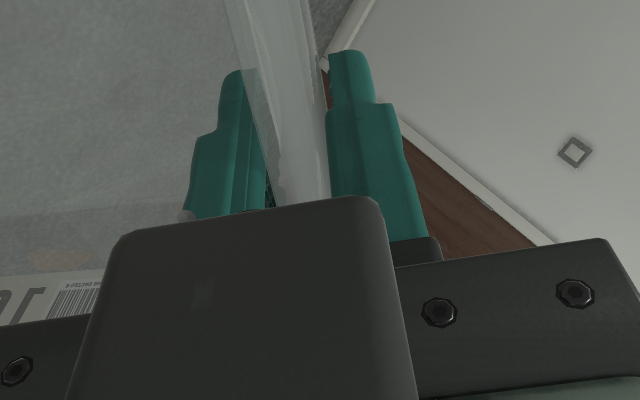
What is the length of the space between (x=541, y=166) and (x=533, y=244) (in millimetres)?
301

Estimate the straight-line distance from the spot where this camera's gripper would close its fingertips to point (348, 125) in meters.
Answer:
0.040

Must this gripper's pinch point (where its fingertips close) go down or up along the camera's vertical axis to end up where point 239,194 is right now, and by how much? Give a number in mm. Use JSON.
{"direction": "down", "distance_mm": 29}

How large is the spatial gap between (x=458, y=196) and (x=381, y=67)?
2.239 feet

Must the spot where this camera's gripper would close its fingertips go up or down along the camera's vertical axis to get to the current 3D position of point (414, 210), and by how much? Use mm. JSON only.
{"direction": "down", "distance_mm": 32}

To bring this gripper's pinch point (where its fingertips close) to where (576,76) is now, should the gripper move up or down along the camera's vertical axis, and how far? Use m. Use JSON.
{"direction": "up", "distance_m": 0.416}

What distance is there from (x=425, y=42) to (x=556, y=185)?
0.804 metres

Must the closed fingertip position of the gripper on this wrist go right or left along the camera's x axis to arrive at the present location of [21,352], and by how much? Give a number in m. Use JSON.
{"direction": "left", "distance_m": 0.039}

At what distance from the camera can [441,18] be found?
2.138m

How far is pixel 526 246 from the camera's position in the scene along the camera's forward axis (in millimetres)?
1992

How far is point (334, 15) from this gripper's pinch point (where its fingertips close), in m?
2.349

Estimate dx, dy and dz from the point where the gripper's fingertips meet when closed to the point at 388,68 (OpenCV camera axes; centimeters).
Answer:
(31.3, -56.1, 214.6)

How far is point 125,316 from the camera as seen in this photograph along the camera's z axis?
0.050 metres

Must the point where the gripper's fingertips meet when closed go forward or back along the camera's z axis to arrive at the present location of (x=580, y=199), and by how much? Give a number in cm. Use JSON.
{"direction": "forward", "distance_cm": 171.1}

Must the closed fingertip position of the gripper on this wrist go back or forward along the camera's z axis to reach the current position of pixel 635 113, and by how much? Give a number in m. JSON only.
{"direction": "forward", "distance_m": 1.593}

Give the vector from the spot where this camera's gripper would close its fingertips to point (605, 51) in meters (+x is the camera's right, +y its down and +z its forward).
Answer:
(1.004, -0.489, 1.635)

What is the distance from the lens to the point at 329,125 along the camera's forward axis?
12.1cm

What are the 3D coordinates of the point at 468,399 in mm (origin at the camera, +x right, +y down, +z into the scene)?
(18, 24, 61)

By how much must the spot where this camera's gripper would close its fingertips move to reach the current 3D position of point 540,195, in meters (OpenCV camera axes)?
(0.844, 0.013, 1.793)

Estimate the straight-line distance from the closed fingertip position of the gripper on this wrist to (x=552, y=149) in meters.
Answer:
1.969
